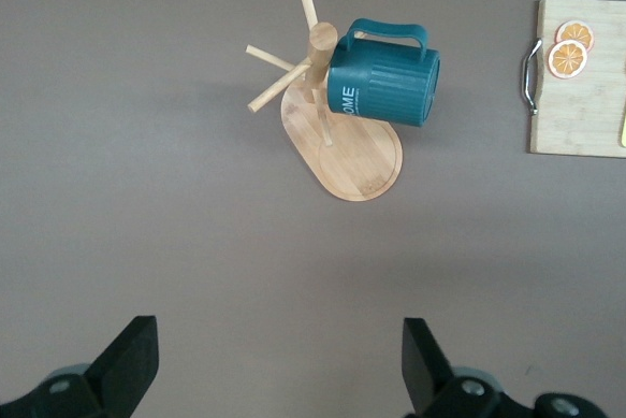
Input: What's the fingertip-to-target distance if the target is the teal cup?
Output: Close to 29.0 cm.
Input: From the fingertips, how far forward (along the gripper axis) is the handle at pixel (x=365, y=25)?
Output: 23.6 cm or so.
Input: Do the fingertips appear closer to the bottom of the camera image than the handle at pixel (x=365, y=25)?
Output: Yes.
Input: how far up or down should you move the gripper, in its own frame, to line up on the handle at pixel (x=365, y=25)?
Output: 19.0 cm up relative to the gripper axis.
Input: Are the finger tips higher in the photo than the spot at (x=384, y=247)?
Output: No.
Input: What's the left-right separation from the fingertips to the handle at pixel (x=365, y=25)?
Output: From here, 6.5 cm to the right.
